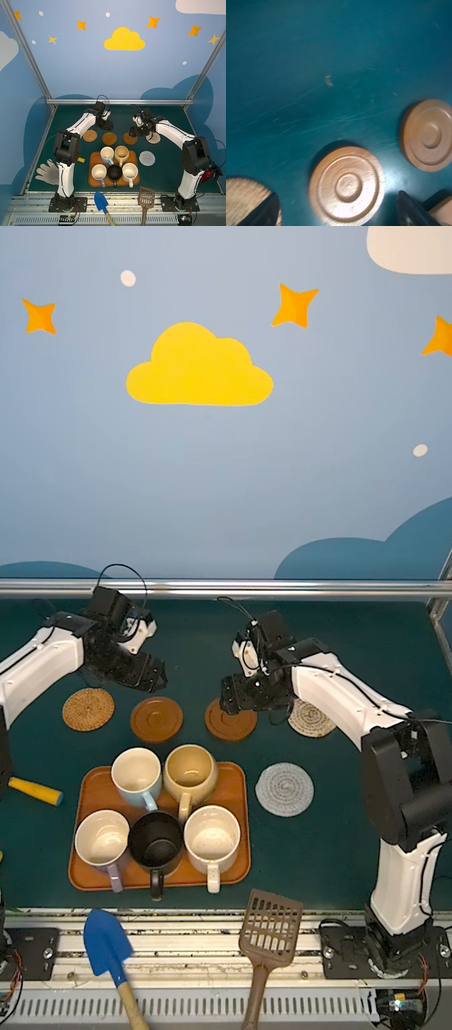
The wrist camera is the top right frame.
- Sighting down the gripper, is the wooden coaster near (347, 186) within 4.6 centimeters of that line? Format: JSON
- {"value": false}
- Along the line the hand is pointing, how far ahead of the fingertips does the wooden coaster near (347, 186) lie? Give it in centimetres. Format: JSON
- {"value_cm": 6.0}
